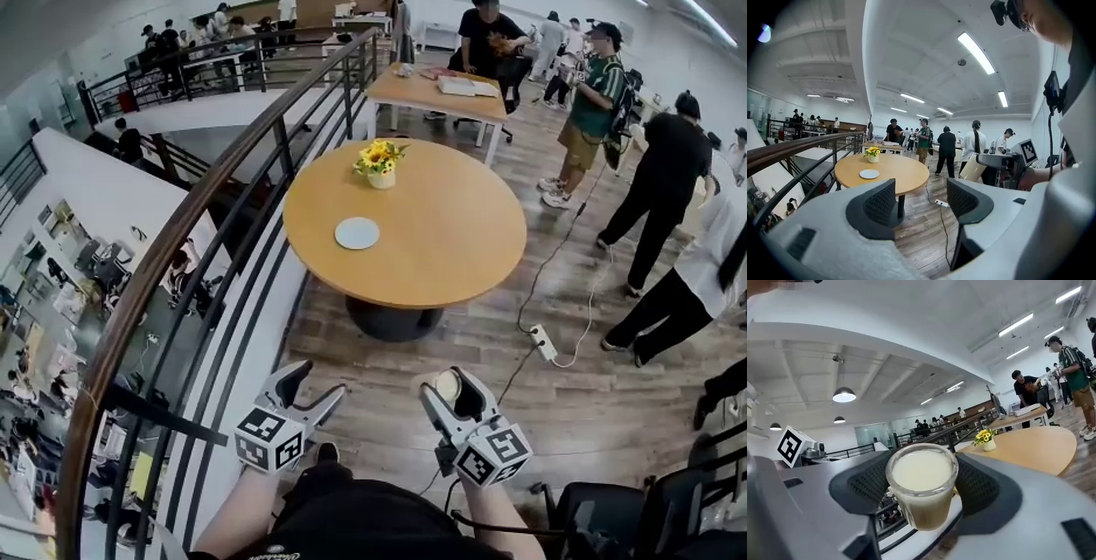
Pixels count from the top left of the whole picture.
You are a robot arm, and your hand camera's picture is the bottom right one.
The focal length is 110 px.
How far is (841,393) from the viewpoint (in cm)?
199.4

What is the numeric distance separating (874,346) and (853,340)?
0.865 feet

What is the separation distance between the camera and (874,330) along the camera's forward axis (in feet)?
3.240

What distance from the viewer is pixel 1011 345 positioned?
3707mm

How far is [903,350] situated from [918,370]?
340.4cm

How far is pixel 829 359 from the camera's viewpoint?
8.124ft

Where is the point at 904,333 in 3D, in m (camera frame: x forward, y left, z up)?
(1.319, 0.266, 1.245)

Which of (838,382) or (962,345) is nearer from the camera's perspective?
(962,345)

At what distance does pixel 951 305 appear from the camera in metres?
1.805

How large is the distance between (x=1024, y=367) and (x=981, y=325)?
366.3 centimetres

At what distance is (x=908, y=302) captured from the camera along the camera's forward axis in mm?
1584

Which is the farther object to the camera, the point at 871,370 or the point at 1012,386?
the point at 1012,386

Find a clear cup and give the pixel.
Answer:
[920,474]

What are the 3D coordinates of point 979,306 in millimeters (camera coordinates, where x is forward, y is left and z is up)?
(1823, -1604, 3018)

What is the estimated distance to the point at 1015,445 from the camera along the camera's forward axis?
707mm

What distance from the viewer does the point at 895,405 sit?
306.18 inches

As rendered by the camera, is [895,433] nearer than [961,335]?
No

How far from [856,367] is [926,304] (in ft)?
10.305
